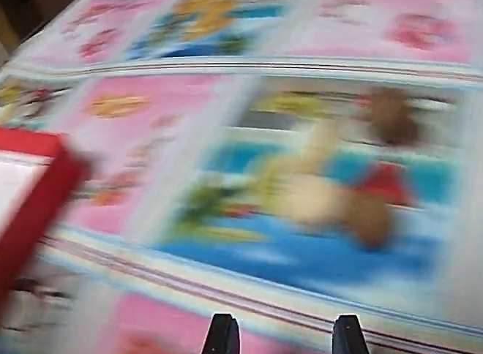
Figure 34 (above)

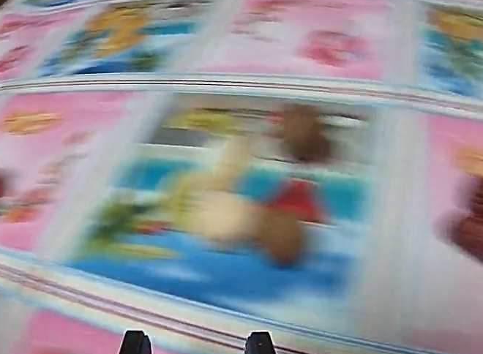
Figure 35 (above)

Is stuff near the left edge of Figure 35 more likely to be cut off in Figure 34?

no

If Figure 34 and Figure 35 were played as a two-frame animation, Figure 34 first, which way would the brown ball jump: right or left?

left

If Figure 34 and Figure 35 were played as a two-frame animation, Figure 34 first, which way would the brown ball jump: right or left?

left

